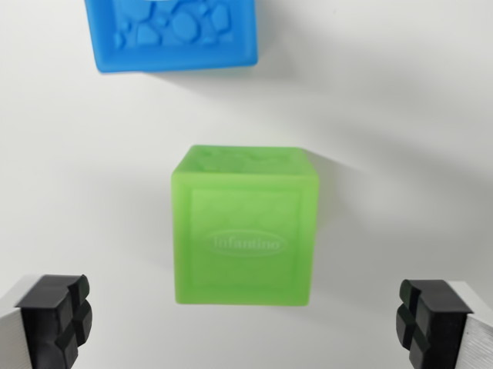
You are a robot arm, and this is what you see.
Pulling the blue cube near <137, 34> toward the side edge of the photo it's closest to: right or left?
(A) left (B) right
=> A
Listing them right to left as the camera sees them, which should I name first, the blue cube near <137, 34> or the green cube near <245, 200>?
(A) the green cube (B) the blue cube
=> A
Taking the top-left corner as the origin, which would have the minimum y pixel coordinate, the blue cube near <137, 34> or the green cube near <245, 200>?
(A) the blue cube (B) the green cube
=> A
